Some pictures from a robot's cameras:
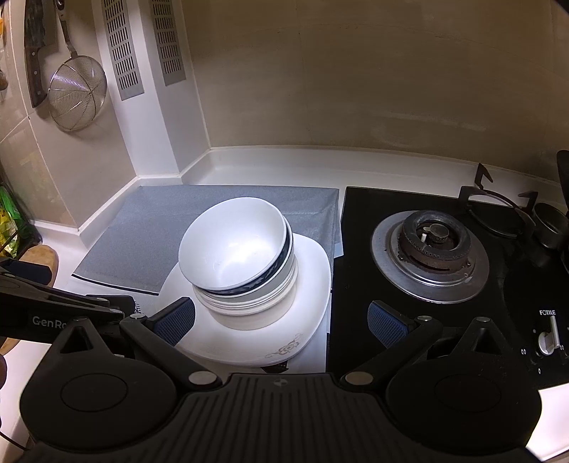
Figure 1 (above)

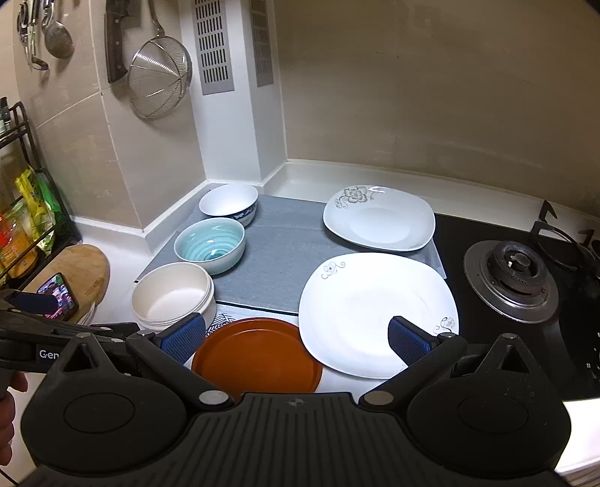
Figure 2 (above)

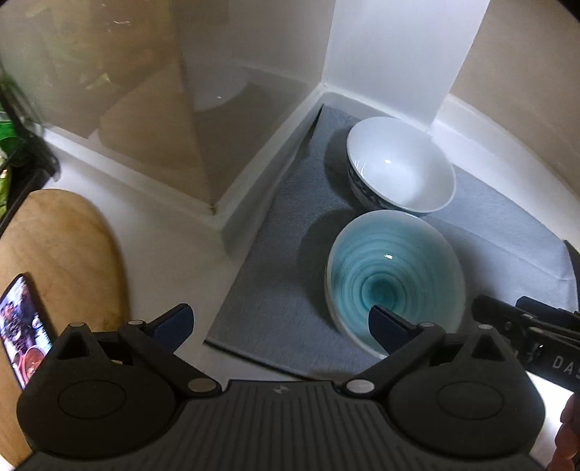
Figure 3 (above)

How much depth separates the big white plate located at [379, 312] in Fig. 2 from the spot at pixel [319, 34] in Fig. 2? Close to 12.1 cm.
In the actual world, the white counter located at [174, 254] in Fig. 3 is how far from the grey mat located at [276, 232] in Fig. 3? It's about 9.5 cm.
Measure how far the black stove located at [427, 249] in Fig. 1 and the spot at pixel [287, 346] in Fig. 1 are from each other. The distance is about 22.6 cm.
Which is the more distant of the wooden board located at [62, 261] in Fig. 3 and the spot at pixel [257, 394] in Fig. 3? The farther one is the wooden board located at [62, 261] in Fig. 3.
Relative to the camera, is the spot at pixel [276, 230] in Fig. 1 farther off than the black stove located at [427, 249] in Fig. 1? No.
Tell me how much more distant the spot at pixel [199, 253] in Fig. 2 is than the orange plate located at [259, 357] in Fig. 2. by 15.5 cm
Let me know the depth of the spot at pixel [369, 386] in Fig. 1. 5.4 cm.
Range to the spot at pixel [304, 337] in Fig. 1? Roughly 26.4 cm from the viewpoint.
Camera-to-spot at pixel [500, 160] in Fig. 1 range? 45.6 cm or so.
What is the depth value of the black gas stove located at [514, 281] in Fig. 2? Estimated at 33.8 cm.
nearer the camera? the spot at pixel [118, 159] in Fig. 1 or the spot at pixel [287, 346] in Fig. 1 The spot at pixel [287, 346] in Fig. 1 is nearer.
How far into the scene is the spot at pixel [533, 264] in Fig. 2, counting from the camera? It's roughly 35.6 cm from the lens.
